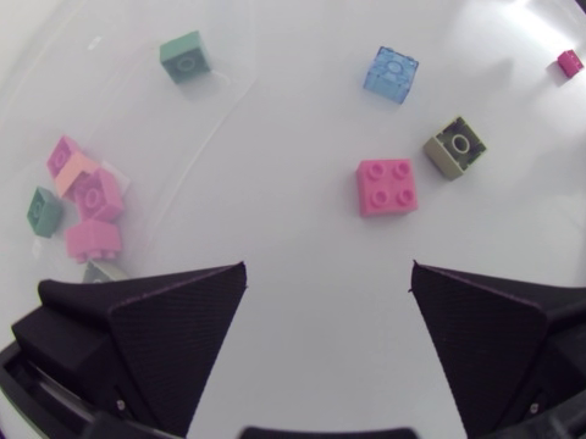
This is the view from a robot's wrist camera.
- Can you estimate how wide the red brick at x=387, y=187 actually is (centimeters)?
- 3.4 centimeters.
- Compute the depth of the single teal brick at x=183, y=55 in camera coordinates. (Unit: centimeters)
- 16.4 centimeters.
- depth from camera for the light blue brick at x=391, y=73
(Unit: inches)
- 7.0 inches.
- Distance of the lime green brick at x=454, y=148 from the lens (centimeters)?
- 16.4 centimeters.
